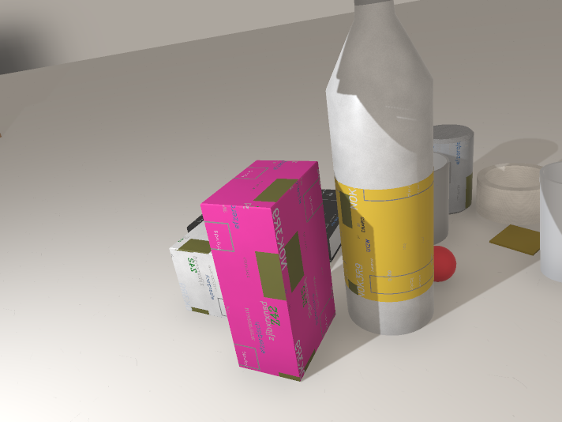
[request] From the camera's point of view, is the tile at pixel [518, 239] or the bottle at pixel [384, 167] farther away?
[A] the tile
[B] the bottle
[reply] A
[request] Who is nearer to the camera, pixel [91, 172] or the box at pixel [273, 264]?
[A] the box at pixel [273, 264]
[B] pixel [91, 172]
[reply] A
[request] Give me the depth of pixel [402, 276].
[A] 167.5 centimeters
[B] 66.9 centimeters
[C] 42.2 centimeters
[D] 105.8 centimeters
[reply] C
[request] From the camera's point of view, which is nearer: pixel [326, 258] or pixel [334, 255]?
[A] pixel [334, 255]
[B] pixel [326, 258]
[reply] B
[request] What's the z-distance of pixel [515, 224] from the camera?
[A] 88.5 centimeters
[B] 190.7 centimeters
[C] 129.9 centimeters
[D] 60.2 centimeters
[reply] D
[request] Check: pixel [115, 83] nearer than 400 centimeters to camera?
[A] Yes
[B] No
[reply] A
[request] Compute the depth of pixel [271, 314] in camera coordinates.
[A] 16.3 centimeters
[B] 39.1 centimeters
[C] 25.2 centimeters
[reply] B
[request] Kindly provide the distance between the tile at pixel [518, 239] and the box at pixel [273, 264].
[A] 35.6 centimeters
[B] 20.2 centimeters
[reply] A
